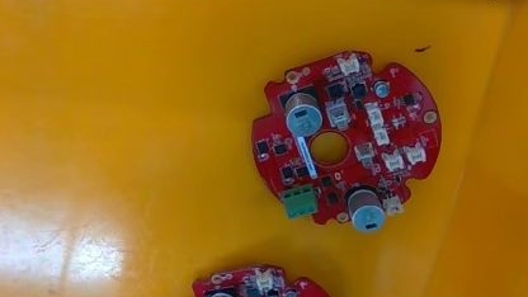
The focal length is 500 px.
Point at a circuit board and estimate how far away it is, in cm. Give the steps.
Pixel: (389, 128)
Edge pixels: (252, 152), (439, 121)
Size in pixels = √((439 - 252)² + (152 - 121)²) = 190 px
True size ≈ 9.1 cm
Depth = focal length · true size / size in pixels = 500 · 9.1 / 190 = 23.9 cm
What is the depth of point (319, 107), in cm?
23.8
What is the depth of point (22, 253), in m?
0.262
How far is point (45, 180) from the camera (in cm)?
24.9
